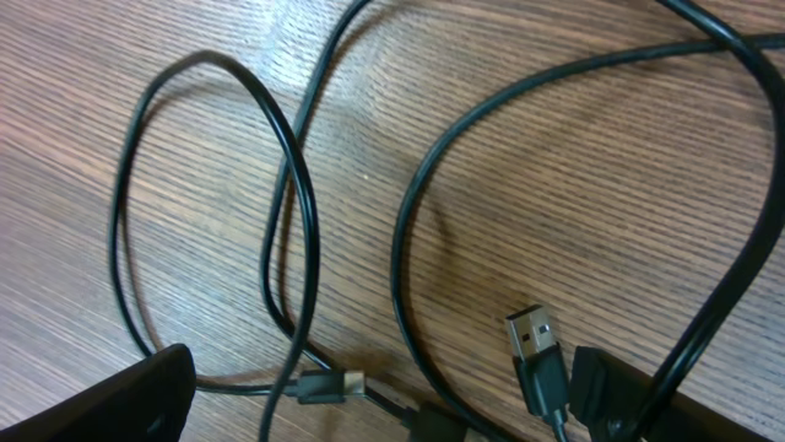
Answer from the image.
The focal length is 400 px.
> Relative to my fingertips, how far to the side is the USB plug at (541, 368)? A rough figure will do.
right by 4 centimeters
